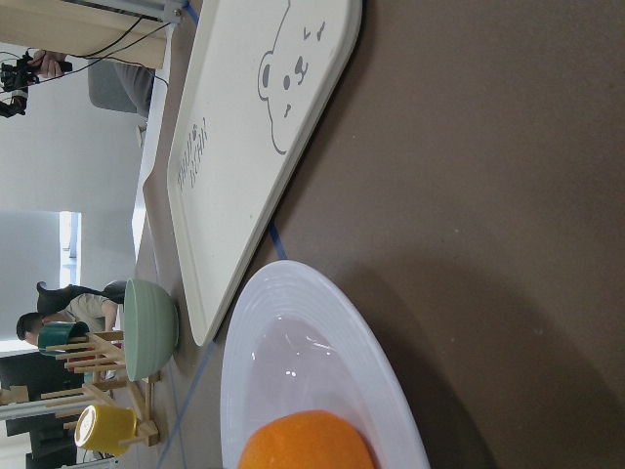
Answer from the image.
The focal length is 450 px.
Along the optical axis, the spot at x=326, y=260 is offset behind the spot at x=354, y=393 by 1.7 inches.
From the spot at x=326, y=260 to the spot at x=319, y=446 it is 4.0 inches.
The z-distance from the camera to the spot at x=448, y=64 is 7.1 inches.
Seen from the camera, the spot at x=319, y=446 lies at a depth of 7.7 inches.
